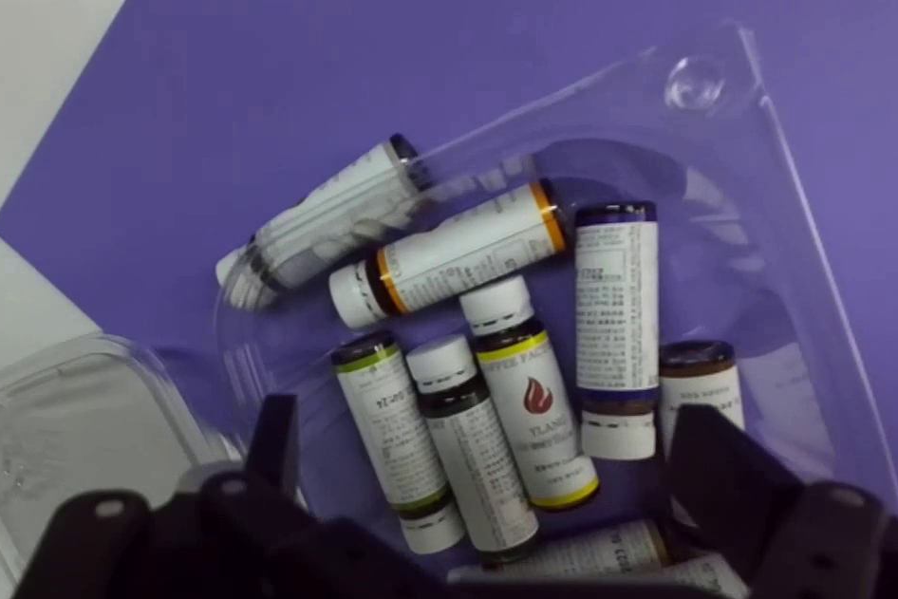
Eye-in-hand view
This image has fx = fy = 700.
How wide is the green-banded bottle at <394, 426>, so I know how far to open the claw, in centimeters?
The physical width of the green-banded bottle at <394, 426> comes out to 2.2cm.
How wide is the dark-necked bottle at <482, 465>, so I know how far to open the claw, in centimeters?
The physical width of the dark-necked bottle at <482, 465> comes out to 2.3cm.
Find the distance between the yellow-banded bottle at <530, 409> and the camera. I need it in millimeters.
Measured from the camera, the yellow-banded bottle at <530, 409> is 224mm away.
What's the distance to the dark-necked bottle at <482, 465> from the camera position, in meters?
In camera coordinates, the dark-necked bottle at <482, 465> has a depth of 0.232m.
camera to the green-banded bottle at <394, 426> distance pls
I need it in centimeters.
Looking through the camera, the green-banded bottle at <394, 426> is about 23.7cm away.
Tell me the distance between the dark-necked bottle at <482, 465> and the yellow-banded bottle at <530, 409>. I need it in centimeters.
Measured point to point, the dark-necked bottle at <482, 465> and the yellow-banded bottle at <530, 409> are 2.5cm apart.
